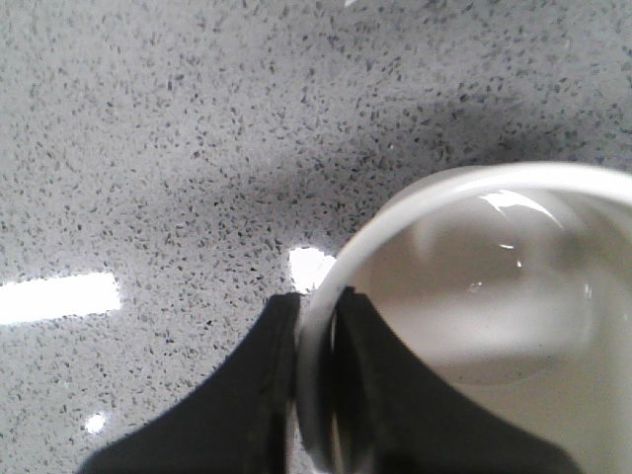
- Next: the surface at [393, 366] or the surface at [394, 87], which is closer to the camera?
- The surface at [393, 366].
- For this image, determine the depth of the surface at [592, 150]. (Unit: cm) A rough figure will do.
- 17 centimeters.
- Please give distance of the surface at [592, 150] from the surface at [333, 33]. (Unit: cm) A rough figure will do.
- 10 centimeters.
